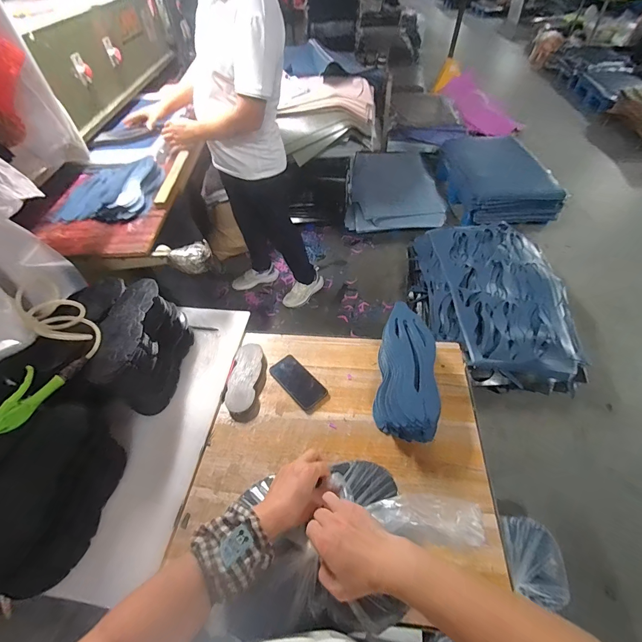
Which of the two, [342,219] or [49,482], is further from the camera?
[342,219]

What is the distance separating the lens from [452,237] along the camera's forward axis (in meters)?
1.904

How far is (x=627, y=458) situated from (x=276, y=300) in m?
1.861

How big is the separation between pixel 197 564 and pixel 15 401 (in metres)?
0.473

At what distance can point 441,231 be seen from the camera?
1946mm

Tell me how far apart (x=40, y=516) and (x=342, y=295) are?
5.610 ft

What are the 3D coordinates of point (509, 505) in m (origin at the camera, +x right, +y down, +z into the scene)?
(0.759, 0.743, 1.353)

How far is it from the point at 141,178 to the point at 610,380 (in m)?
2.264

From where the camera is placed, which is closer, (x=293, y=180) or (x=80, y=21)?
(x=80, y=21)

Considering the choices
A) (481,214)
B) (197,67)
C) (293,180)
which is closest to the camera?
(197,67)

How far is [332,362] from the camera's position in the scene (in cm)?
91.2

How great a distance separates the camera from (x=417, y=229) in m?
2.283

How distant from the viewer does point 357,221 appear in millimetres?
2360

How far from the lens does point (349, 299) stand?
203.0 centimetres

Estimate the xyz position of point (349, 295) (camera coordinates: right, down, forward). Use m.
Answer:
(0.176, -0.155, 2.057)

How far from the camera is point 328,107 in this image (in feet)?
5.824

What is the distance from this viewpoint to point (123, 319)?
762mm

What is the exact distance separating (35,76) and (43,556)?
909mm

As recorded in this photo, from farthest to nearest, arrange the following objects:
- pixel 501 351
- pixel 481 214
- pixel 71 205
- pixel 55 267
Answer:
pixel 481 214, pixel 501 351, pixel 71 205, pixel 55 267

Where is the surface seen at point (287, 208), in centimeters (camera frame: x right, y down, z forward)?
(-20.2, -68.8, 205.6)

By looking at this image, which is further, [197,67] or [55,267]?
[197,67]

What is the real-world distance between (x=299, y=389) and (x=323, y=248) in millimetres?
1696

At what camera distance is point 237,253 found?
2147 mm
